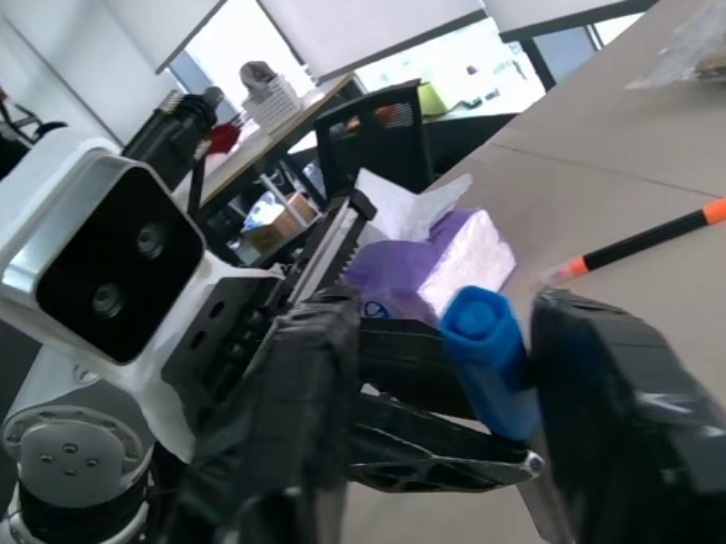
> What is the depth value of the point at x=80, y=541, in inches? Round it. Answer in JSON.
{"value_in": 10}
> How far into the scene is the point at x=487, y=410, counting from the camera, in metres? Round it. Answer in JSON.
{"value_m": 0.10}
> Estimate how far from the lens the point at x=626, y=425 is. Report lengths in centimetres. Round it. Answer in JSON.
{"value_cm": 6}
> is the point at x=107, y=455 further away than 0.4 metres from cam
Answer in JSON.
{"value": false}
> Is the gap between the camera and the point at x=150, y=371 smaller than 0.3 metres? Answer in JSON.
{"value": true}
